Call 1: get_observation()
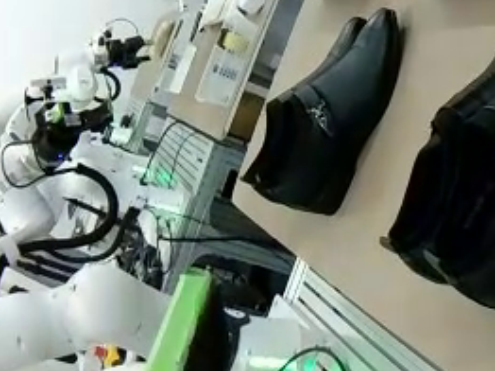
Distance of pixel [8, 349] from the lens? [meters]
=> 0.927 metres
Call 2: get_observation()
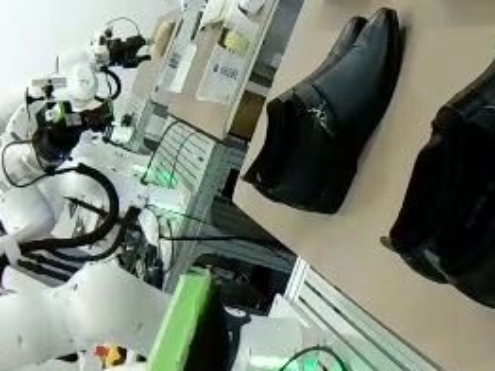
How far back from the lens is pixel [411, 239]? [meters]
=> 0.503 metres
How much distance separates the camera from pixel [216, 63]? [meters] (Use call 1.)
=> 2.319 metres
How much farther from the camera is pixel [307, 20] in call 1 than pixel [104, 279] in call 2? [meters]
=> 0.203 metres
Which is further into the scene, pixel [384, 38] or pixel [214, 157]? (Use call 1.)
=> pixel [214, 157]
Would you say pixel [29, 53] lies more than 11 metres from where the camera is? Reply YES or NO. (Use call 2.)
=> NO
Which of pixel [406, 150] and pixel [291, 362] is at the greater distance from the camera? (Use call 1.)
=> pixel [291, 362]
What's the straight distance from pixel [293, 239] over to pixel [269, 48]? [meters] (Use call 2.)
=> 1.276 metres
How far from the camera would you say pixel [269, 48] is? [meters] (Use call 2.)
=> 2.113 metres
